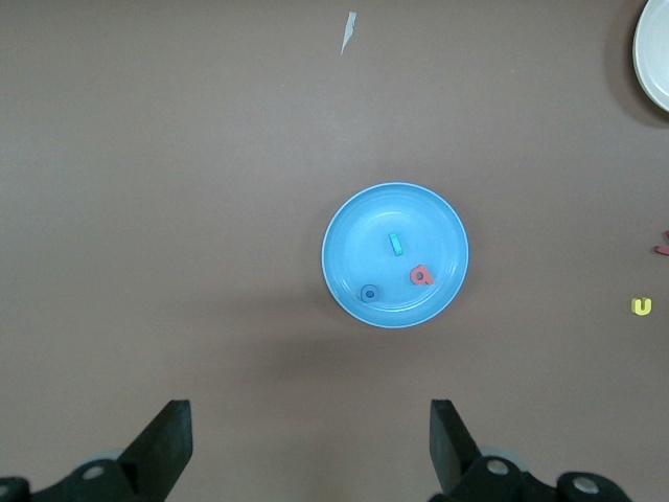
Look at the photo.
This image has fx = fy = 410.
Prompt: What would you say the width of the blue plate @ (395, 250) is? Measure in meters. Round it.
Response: 0.20 meters

